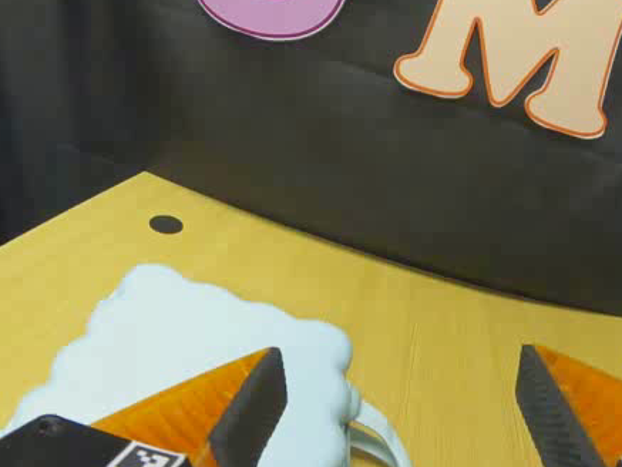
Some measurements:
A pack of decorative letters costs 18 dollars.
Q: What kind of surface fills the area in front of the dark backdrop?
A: It is a yellowish surface that looks like wood.
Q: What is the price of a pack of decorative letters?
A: A pack of decorative letters costs 18 dollars.
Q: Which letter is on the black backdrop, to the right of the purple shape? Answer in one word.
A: M
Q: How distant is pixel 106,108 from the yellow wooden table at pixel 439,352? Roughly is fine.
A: 0.72 metres
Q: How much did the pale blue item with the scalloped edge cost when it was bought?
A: The photo doesn't show what it cost, so I can't tell.
